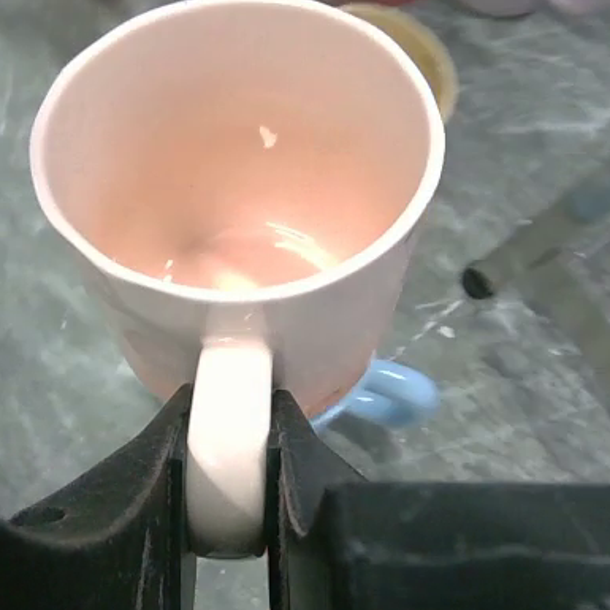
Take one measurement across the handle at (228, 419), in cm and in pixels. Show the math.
True span ≈ 4.2 cm
Edges: (220, 557), (234, 339)
Apparent span = √((234 − 220)² + (557 − 339)²) = 218 px
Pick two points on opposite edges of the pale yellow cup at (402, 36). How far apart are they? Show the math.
True span ≈ 6.3 cm
Edges: (372, 3), (457, 97)
Apparent span = √((457 − 372)² + (97 − 3)²) = 127 px
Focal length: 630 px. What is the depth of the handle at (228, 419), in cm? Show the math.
Distance = focal length × true span / apparent span = 630 × 4.2 / 218 = 12.1 cm
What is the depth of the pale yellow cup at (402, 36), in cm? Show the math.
Distance = focal length × true span / apparent span = 630 × 6.3 / 127 = 31.3 cm
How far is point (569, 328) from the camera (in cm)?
38.0
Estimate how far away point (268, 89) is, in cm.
16.7
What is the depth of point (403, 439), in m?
0.346
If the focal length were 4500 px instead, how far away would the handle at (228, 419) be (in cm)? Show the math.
Distance = focal length × true span / apparent span = 4500 × 4.2 / 218 = 86.7 cm
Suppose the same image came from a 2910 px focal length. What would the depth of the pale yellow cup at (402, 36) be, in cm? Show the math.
Distance = focal length × true span / apparent span = 2910 × 6.3 / 127 = 144.4 cm
